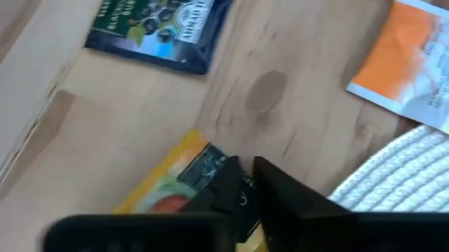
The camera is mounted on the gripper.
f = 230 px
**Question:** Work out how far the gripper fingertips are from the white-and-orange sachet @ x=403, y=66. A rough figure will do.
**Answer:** approximately 0.08 meters

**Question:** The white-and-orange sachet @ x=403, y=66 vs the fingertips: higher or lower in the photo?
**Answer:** higher

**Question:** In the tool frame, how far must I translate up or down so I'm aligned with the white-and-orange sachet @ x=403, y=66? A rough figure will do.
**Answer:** up: 0.05 meters

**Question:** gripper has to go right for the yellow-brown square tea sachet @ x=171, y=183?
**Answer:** no

